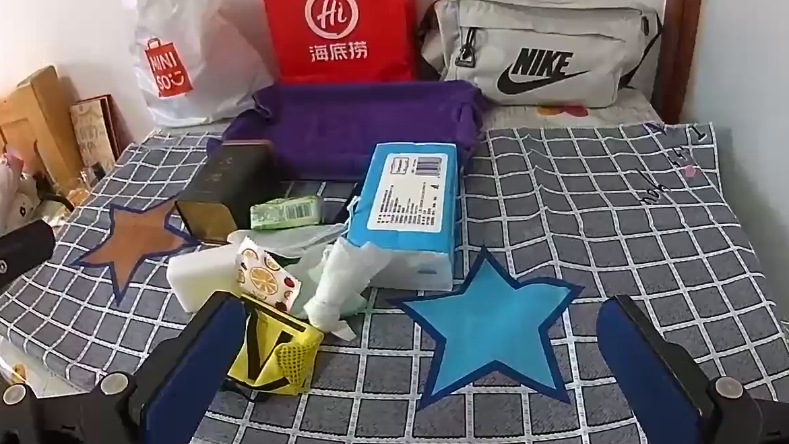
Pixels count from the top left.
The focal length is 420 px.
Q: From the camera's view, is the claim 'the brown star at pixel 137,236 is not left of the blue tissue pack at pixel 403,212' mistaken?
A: yes
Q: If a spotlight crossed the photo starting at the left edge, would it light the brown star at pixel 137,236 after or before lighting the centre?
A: before
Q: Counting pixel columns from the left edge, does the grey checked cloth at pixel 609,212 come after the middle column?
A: yes
